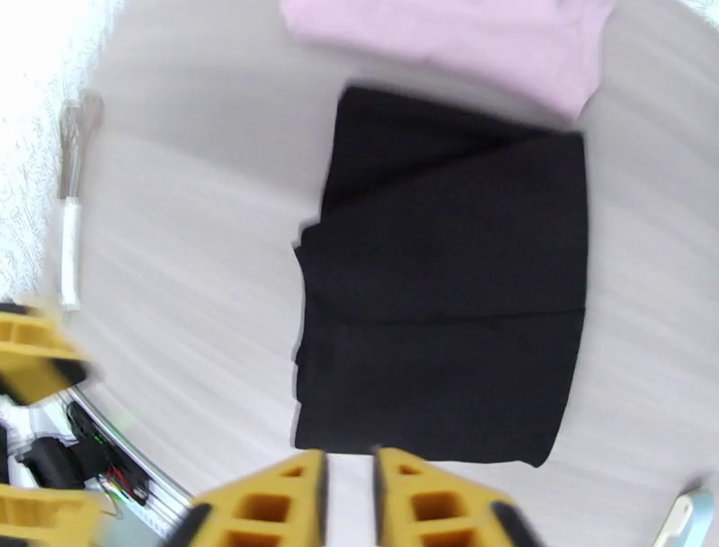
Before grasping, the arm should get the pink shirt at pixel (535, 48) into the image centre. Should the camera yaw right or left?
right
Which side should I shove the pink shirt at pixel (535, 48) from, left or right, so it slides out of the frame across the closer side edge?
left
